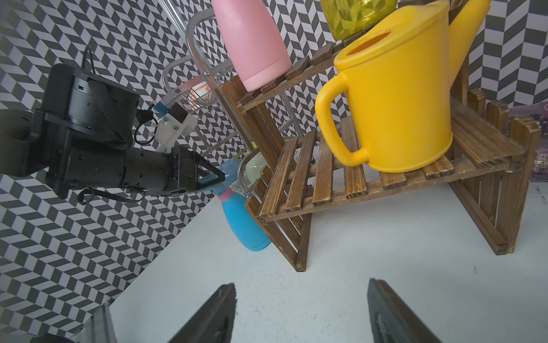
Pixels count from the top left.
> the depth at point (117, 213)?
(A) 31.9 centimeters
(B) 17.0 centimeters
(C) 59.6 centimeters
(C) 59.6 centimeters
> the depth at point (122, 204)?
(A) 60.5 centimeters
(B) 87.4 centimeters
(A) 60.5 centimeters
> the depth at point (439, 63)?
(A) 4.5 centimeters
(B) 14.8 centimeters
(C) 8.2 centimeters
(B) 14.8 centimeters
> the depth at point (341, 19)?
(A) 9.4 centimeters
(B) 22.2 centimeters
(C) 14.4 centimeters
(B) 22.2 centimeters
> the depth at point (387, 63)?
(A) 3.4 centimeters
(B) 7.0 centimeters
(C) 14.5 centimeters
(C) 14.5 centimeters
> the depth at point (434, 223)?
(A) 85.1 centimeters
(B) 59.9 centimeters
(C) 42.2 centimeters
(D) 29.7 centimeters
(D) 29.7 centimeters
